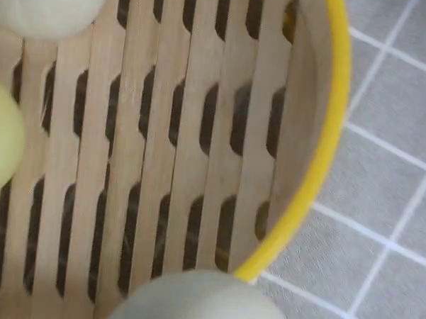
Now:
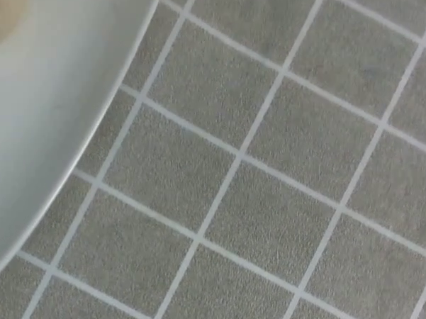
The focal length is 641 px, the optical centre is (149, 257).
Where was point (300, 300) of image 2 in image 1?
out of view
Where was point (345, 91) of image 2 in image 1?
out of view
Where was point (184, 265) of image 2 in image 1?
out of view
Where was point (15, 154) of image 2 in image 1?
out of view
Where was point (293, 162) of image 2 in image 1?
out of view
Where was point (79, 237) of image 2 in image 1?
out of view
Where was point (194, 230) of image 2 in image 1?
out of view
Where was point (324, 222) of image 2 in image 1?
out of view
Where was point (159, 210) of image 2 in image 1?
out of view
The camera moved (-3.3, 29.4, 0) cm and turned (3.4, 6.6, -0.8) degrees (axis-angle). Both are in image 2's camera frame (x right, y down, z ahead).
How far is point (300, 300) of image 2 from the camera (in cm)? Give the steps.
Match in image 1: out of view, so can't triangulate
Estimated depth ~ 27.8 cm
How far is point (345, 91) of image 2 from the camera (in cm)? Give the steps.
Match in image 1: out of view, so can't triangulate
Estimated depth ~ 28.6 cm
